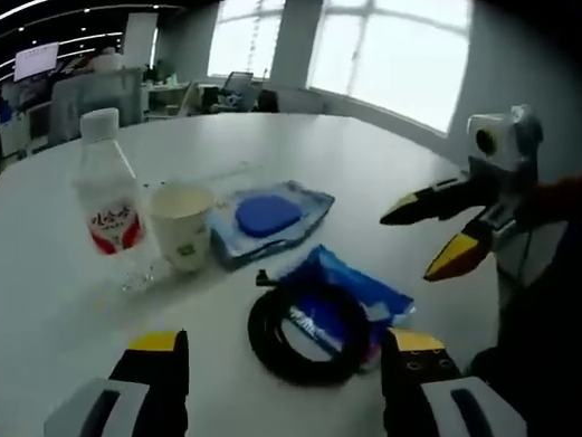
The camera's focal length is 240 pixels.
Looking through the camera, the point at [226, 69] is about 135.7 inches away.
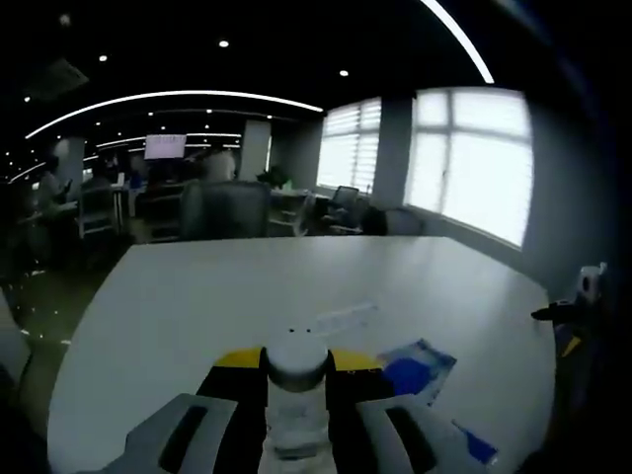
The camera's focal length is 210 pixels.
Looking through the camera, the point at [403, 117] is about 97.1 inches away.
